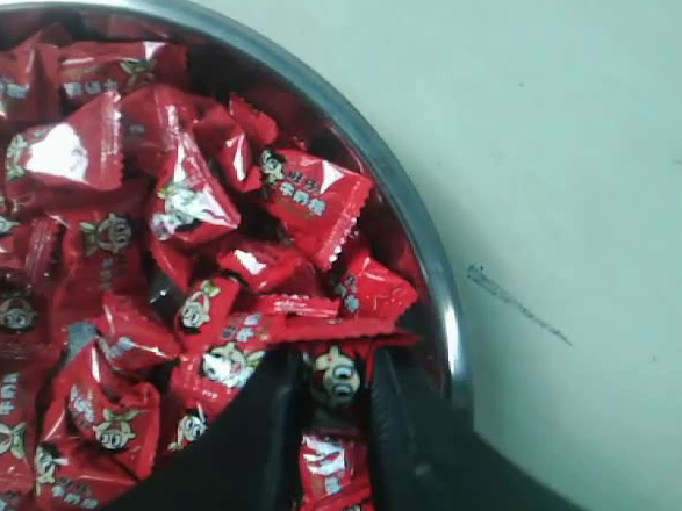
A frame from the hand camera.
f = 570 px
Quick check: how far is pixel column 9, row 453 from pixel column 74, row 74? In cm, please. approx 11.4 centimeters
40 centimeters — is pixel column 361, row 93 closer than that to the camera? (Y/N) Y.
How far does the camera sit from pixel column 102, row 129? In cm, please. Around 15.7 centimeters.
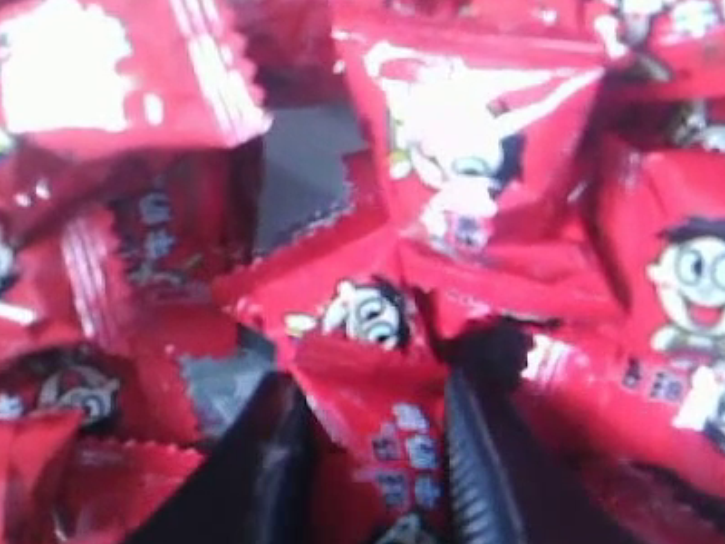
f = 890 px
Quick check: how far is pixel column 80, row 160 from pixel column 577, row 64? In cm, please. approx 5.3 centimeters
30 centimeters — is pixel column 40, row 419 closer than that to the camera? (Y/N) Y.
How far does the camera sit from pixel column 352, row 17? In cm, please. Around 8.6 centimeters.
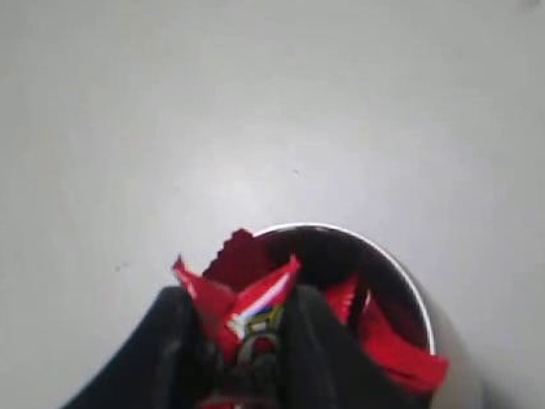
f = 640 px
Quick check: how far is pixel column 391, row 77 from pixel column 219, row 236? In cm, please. approx 10.1 centimeters
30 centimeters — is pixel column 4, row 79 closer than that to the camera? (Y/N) N.
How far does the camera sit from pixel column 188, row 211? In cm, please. Around 28.2 centimeters.
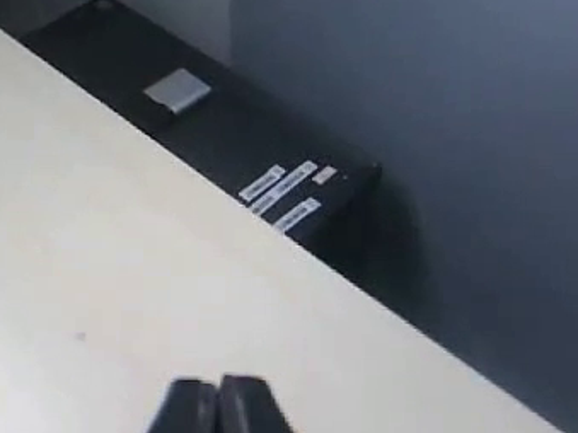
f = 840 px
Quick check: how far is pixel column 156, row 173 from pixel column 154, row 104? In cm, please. approx 38.5 centimeters
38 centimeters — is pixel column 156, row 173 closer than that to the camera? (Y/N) N.
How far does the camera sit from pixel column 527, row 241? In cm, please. Around 97.7 centimeters.
